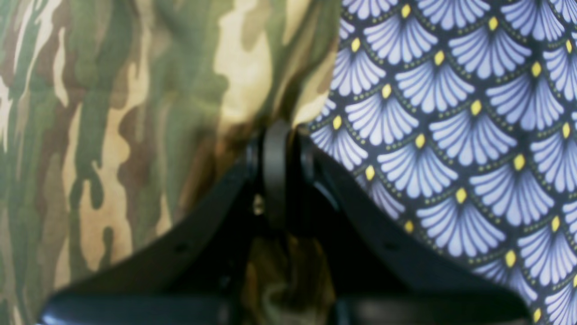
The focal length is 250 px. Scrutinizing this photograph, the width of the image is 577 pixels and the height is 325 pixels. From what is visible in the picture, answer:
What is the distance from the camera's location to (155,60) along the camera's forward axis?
0.116m

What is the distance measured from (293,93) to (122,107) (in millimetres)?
81

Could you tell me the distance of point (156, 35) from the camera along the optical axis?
0.381 feet

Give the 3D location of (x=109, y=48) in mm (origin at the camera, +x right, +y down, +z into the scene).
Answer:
(-85, -55, 116)

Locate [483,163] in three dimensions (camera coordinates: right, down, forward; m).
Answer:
(0.086, 0.000, 0.109)

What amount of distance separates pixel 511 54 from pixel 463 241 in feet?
0.290

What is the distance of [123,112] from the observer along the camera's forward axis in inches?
4.57

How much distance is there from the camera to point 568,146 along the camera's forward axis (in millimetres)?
107

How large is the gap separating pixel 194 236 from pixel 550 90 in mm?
157

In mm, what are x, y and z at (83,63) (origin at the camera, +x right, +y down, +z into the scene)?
(-98, -47, 116)

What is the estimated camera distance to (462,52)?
11.4 cm

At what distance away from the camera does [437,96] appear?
0.112 m

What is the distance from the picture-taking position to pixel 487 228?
0.107 m

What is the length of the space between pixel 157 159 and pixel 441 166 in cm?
12.8

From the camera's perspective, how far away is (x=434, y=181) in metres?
0.109

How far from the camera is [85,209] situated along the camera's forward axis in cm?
11.7

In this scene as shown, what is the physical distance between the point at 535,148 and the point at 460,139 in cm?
3.2

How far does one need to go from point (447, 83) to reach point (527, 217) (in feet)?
0.224
